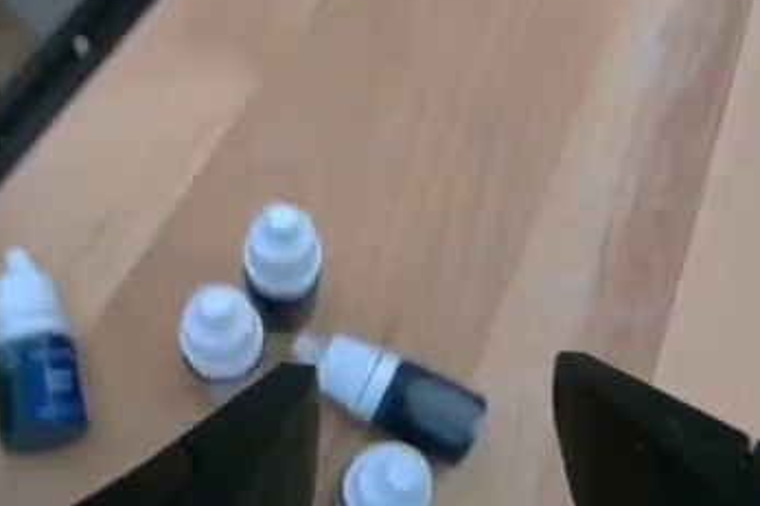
**Does the width of the white cap @ (x=220, y=331) exceed 3.4 cm?
Options: Yes | No**
No

**What's the z-distance of the white cap @ (x=220, y=331) from the camera?
Options: 4.6 cm | 14.1 cm | 8.0 cm**
14.1 cm

**what's the real distance the small bottle @ (x=33, y=364) to the white cap @ (x=220, y=331)
Options: 4.8 cm | 0.8 cm | 1.4 cm | 2.6 cm**
4.8 cm

**What's the range from the camera to the small bottle @ (x=33, y=364)?
Options: 15.6 cm | 28.7 cm | 8.5 cm | 52.6 cm**
15.6 cm

